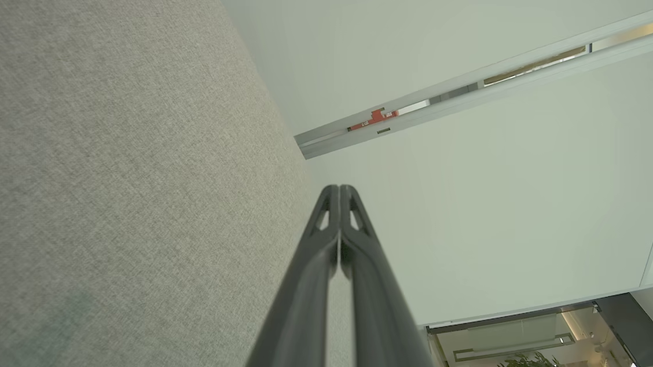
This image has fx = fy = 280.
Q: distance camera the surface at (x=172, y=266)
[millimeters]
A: Roughly 186mm.
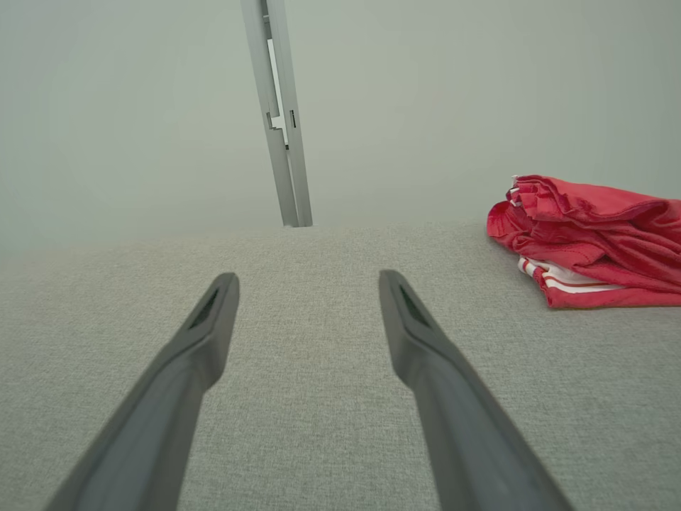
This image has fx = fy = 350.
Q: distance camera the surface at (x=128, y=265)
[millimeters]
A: Roughly 442mm.
